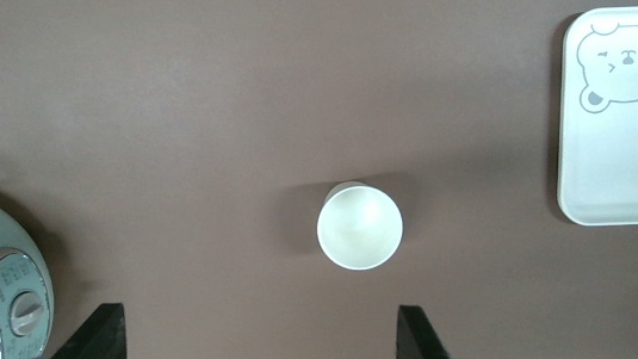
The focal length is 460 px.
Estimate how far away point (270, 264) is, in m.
0.51
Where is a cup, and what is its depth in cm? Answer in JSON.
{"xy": [359, 221], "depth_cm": 47.3}
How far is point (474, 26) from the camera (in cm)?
46.9
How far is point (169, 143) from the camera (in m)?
0.50
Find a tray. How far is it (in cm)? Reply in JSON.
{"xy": [613, 137], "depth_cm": 47.6}
